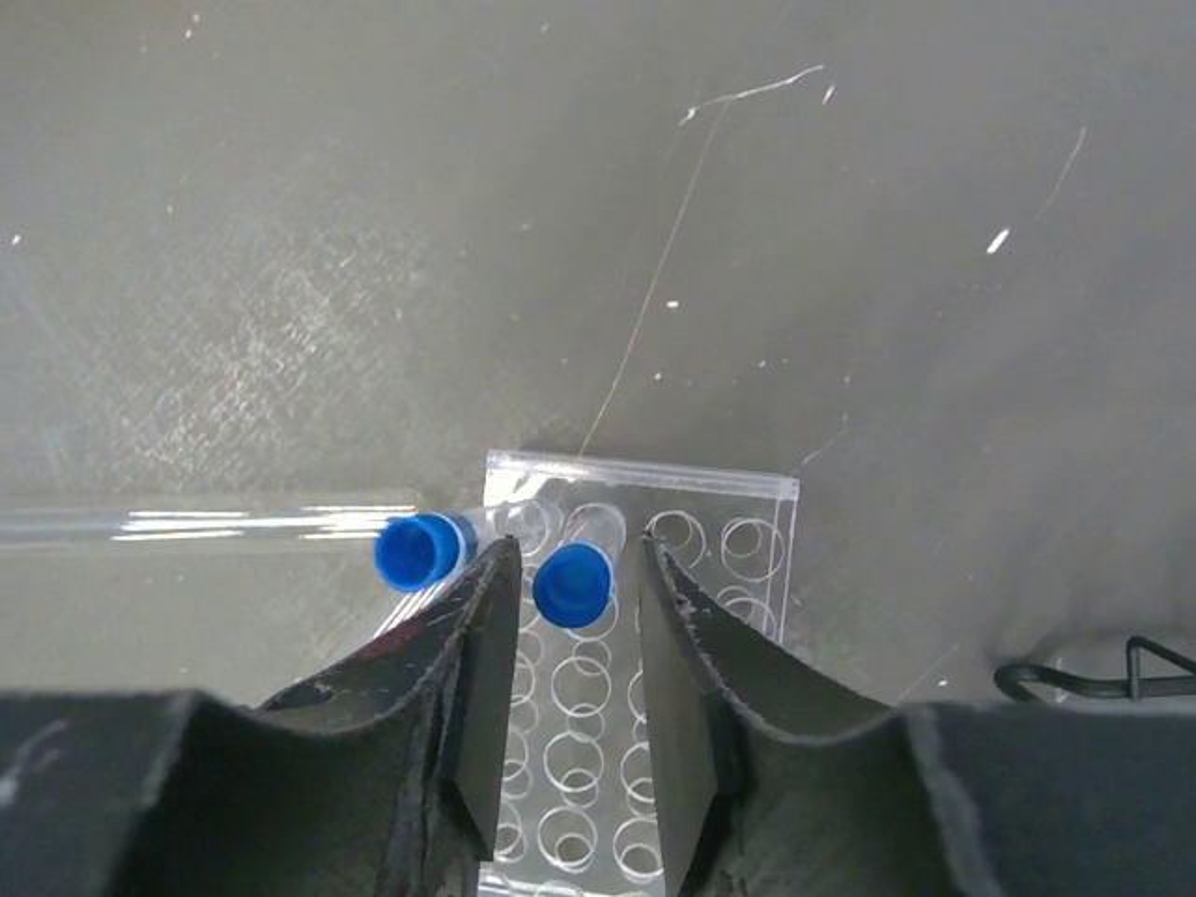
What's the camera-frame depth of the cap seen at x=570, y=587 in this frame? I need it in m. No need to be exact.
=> ~0.15 metres.
